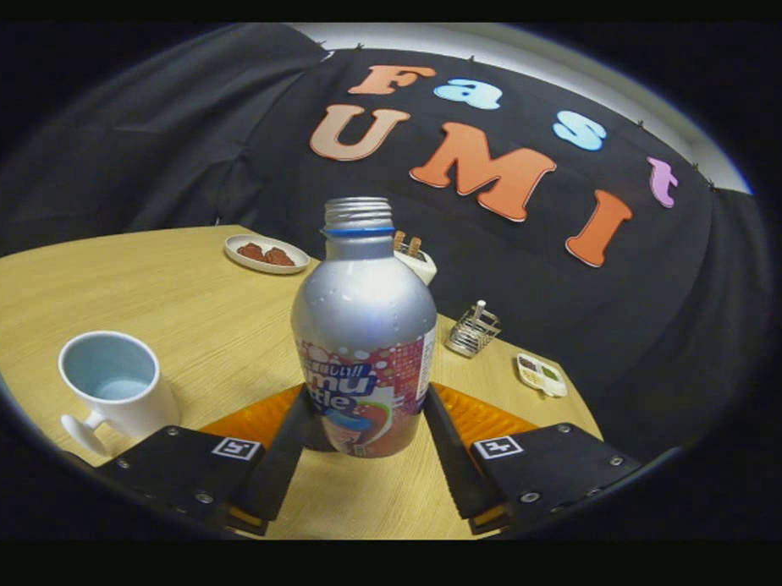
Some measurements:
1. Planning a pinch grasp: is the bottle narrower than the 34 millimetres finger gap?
nope
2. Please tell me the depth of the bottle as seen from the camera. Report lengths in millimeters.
About 103 millimetres.
